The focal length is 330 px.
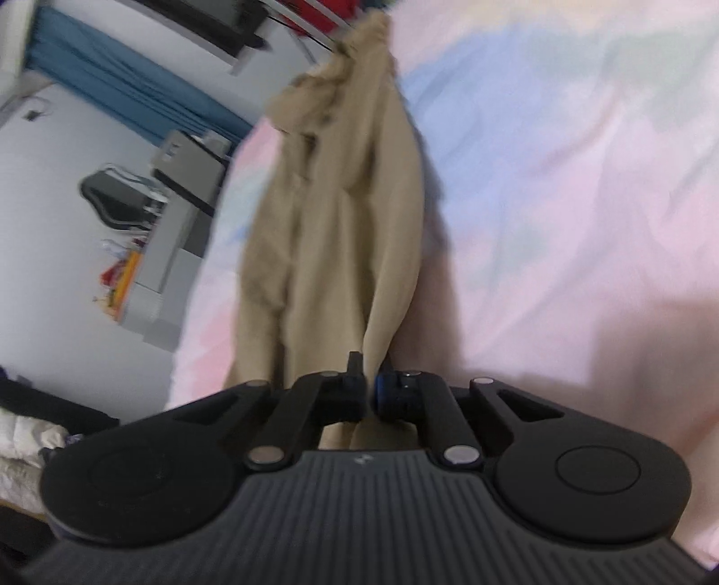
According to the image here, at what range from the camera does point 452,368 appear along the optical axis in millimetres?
164

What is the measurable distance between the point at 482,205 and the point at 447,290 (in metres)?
0.059

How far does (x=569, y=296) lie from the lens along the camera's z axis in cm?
13.3

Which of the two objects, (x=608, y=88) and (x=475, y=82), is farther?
(x=475, y=82)

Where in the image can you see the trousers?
[333, 234]

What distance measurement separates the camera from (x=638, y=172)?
0.409ft

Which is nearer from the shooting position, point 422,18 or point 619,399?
point 619,399

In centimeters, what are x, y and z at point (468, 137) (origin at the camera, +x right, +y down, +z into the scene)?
(7.8, -10.7, 22.8)

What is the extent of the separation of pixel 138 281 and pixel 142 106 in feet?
4.001

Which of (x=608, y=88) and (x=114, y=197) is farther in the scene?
(x=114, y=197)

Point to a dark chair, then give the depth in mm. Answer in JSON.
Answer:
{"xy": [117, 198], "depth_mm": 1466}

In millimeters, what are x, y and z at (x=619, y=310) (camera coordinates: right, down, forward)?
(108, 13, 112)

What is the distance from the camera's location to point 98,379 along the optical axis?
1.162m

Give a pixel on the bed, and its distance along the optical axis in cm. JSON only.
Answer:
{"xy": [562, 180], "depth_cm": 15.9}

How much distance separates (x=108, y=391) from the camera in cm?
118.3

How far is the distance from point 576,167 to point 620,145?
0.107 ft

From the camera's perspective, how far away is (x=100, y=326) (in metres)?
1.245

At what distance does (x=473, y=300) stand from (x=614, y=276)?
0.251ft

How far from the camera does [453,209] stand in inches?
8.29

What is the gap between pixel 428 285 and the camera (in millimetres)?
197
